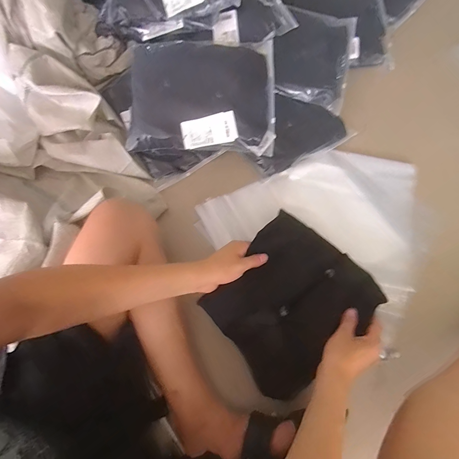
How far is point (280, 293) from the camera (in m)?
0.511
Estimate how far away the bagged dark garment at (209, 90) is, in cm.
71.0
